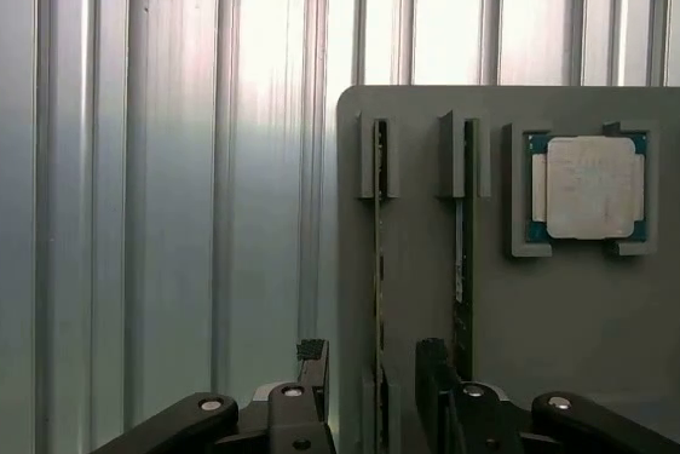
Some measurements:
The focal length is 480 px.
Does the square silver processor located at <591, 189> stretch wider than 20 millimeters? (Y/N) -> Y
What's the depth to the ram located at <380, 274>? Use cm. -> 19.6 centimeters
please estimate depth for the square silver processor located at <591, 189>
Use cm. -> 20.0 centimeters
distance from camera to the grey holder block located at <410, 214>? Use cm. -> 21.0 centimeters
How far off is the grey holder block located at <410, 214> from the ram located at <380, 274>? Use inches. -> 1.2 inches
